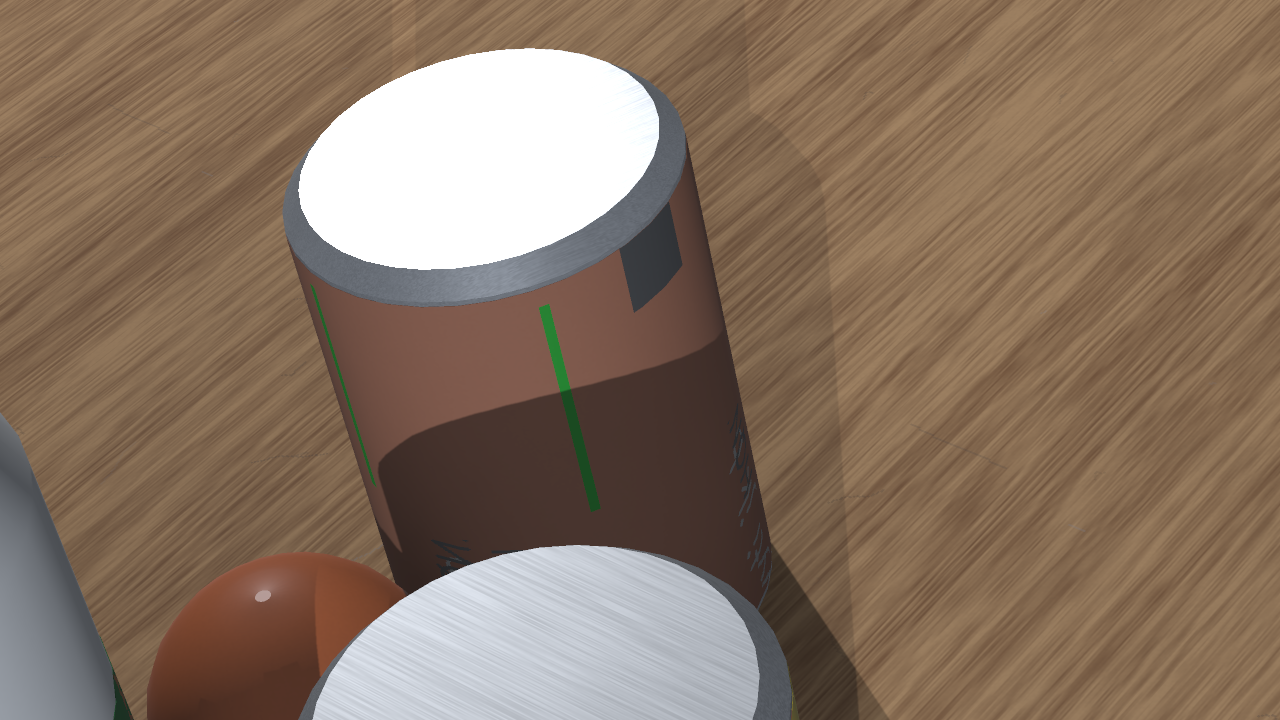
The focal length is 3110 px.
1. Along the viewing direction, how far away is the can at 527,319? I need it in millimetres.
Approx. 535 millimetres
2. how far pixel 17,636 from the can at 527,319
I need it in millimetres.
Approx. 175 millimetres
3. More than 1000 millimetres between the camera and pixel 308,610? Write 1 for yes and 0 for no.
0
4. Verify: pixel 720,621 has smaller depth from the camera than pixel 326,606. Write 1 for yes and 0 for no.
1
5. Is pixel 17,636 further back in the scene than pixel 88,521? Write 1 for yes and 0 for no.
0
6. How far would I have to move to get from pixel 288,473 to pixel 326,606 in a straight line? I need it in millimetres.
Approx. 120 millimetres
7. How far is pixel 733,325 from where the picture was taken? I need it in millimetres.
Approx. 684 millimetres
